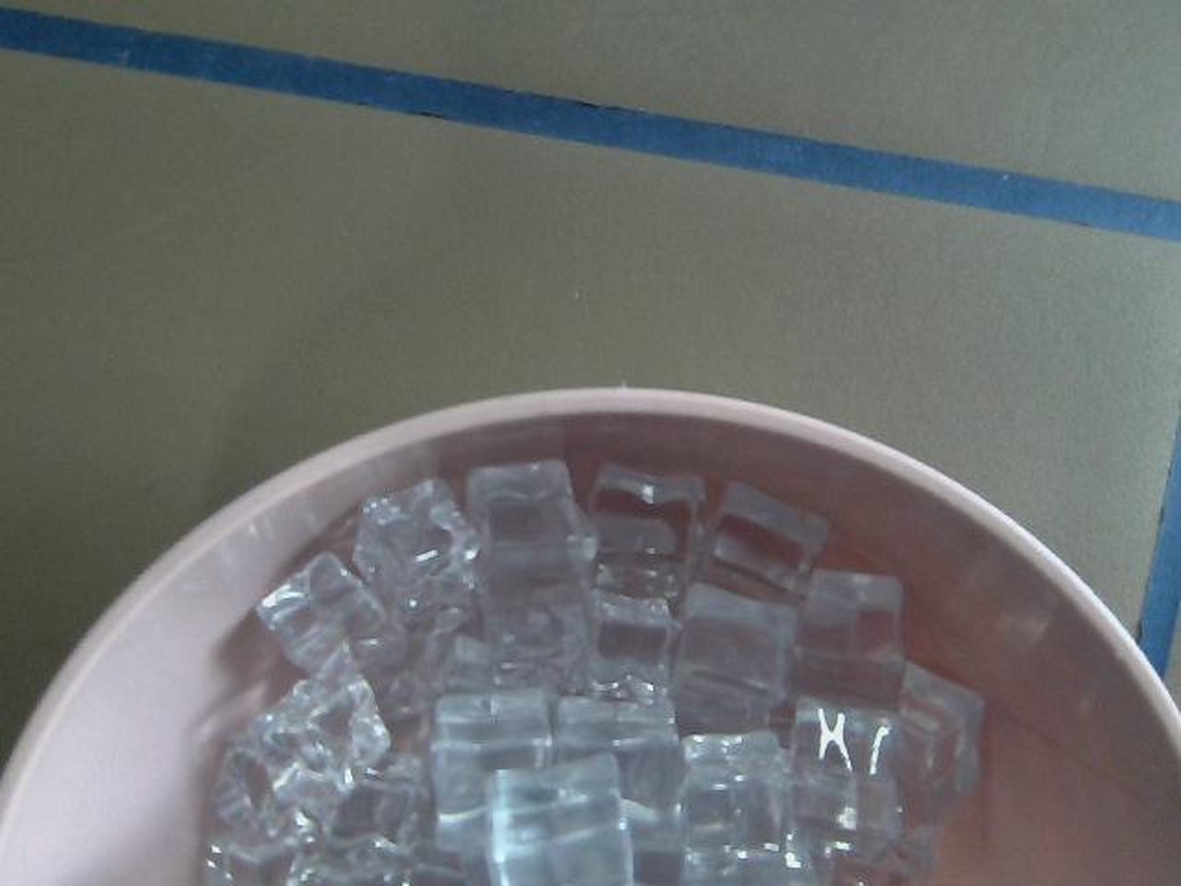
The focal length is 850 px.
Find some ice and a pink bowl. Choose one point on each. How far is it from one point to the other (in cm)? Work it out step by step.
Ice: pixel (556, 820), depth ≈ 17.0 cm
Pink bowl: pixel (1076, 803), depth ≈ 15.9 cm
Offset in the image plane ≈ 9.8 cm
Depth offset = 17.0 - 15.9 = 1.1 cm
Straight-line distance = √(offset in the image plane² + depth offset²) = √(9.8² + 1.1²) = 9.9 cm
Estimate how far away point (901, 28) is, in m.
0.217
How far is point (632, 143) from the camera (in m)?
0.218
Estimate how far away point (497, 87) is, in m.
0.216
